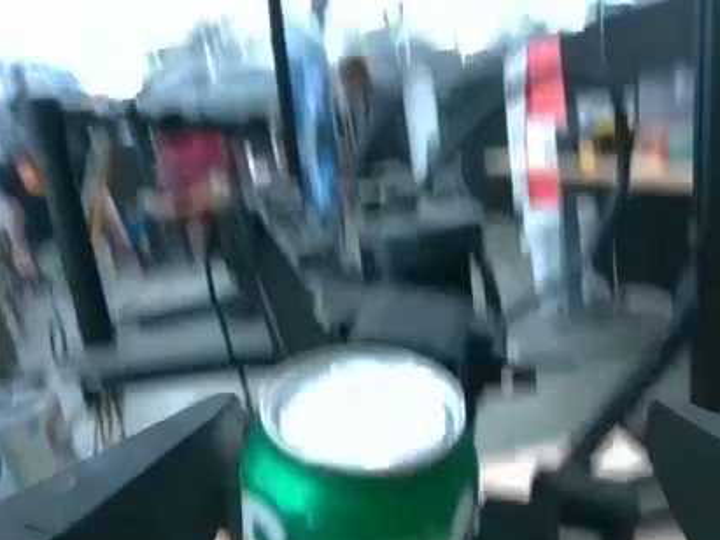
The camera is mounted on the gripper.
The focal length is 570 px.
Please find the distance between the can at 360,509 and the gripper's fingertips. [inches] Just the number.
Answer: 1.5
